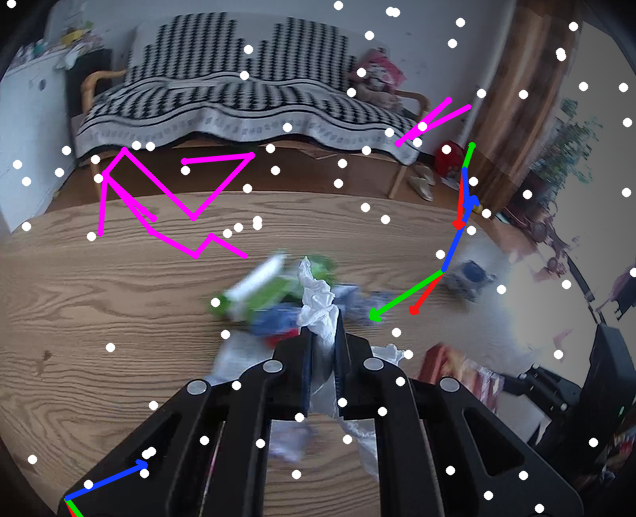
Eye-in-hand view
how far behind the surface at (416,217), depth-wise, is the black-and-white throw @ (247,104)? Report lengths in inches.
11.7 in
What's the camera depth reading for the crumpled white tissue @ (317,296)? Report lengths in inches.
4.6 in
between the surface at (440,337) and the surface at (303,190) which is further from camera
The surface at (303,190)
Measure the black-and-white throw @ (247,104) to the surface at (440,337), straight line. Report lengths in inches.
37.7 in
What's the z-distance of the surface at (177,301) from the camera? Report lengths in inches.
9.4 in
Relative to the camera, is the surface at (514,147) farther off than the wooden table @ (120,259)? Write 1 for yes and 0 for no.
1
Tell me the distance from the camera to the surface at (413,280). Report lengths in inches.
13.8 in
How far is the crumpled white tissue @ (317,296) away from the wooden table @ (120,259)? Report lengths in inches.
11.5 in
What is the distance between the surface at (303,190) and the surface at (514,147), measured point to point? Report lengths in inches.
70.2 in
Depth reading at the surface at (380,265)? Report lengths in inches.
13.9 in
